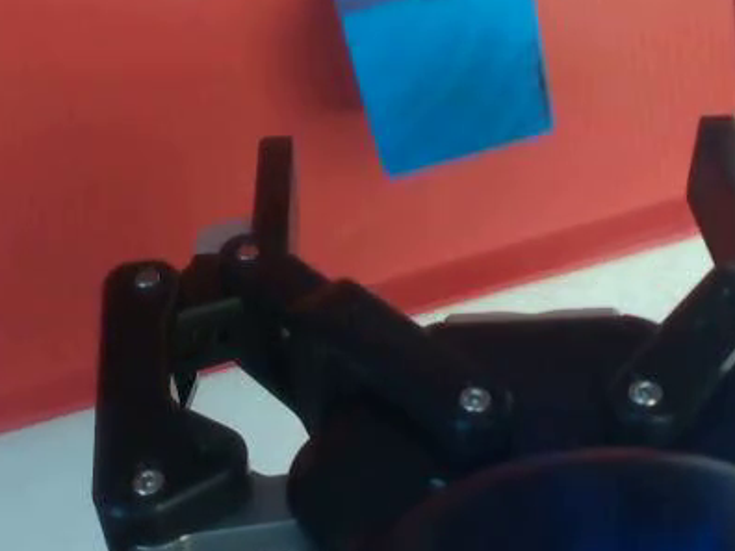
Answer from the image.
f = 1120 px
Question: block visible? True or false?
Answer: True.

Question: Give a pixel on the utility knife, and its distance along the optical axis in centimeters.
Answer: There isn't a utility knife in this view.

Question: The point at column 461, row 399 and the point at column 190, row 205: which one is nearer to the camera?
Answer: The point at column 461, row 399.

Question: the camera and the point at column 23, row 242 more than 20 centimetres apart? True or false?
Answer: True.

